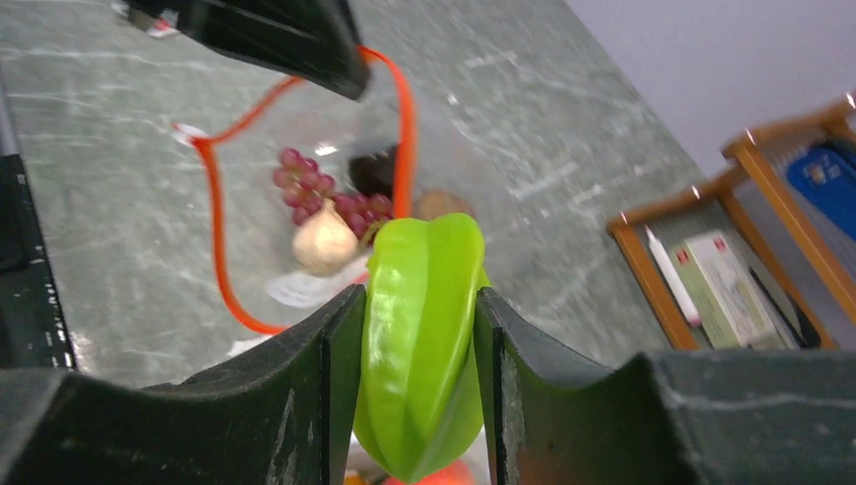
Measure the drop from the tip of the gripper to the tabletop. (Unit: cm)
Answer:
26.3 centimetres
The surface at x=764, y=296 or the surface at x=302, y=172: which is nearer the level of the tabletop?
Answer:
The surface at x=764, y=296
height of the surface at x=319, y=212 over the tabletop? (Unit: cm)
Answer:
8.3 centimetres
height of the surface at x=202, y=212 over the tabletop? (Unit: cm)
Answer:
0.0 centimetres
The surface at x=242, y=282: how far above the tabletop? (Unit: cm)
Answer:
0.0 centimetres
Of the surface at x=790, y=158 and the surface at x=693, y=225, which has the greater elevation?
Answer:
The surface at x=790, y=158
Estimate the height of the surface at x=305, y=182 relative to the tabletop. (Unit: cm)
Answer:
8.5 centimetres
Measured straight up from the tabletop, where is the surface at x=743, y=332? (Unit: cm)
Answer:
5.4 centimetres
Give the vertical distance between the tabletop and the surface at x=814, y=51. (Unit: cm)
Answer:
17.3 centimetres
